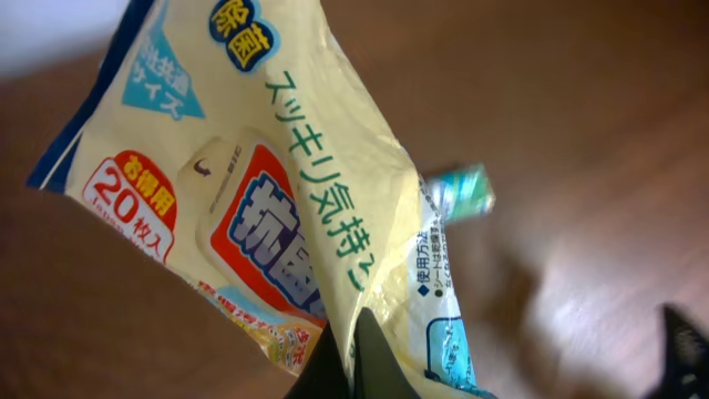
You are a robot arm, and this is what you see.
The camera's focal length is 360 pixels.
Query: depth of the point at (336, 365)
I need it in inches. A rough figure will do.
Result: 3
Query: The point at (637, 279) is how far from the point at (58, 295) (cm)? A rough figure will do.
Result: 75
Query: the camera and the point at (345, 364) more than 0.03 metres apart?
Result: Yep
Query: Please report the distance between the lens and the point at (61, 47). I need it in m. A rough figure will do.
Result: 0.41
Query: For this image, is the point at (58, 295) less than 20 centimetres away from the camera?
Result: Nope
